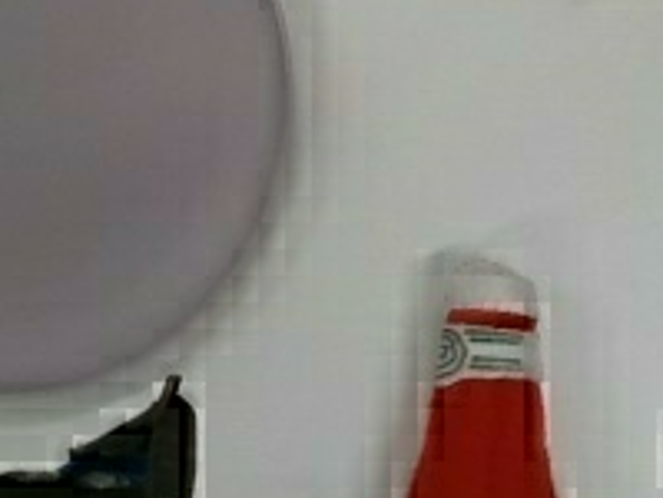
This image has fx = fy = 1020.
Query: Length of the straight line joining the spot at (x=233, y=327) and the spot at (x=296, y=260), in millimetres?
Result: About 35 mm.
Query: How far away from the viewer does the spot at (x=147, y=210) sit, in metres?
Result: About 0.369 m from the camera.
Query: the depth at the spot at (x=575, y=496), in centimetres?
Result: It's about 41.9 cm away.
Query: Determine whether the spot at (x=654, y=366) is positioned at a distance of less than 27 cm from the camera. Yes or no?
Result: no
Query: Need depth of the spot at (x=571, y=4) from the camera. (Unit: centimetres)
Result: It's roughly 38.5 cm from the lens.
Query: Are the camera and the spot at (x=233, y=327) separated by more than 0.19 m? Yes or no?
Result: yes
